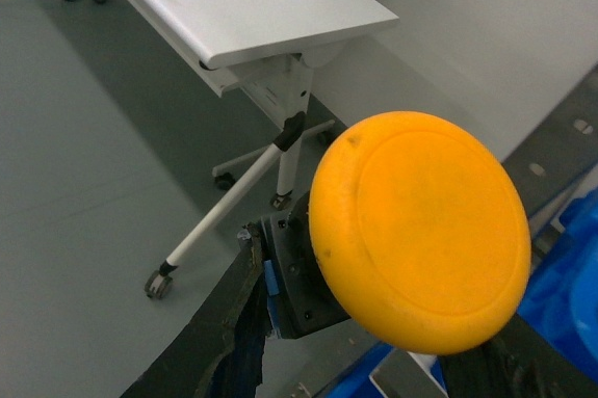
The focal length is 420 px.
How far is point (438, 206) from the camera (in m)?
0.063
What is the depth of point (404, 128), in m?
0.067
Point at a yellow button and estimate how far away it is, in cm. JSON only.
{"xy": [419, 231], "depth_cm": 6.1}
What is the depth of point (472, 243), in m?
0.063
